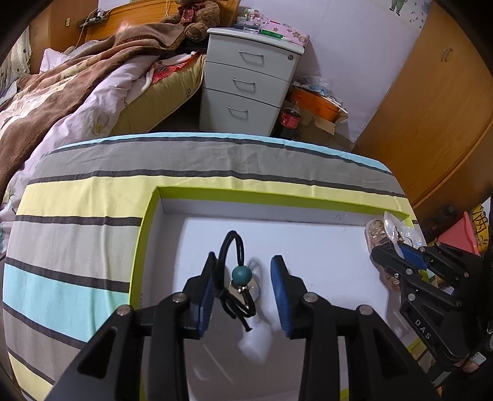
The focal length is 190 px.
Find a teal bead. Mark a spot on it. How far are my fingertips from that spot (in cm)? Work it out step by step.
Where the fingertips would meet: pixel (243, 261), depth ≈ 13.1 cm
Teal bead: pixel (242, 274), depth ≈ 11.6 cm
Forward = object depth − fingertip depth = 11.6 − 13.1 = -1.5 cm
Right of the fingertips ≈ -0.1 cm
Down from the fingertips ≈ 0.5 cm
Total distance = √(forward² + right² + down²) = √((-1.5)² + (-0.1)² + 0.5²) = 1.6 cm
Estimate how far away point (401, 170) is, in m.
0.614
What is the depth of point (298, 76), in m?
0.930
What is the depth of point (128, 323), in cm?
5.7
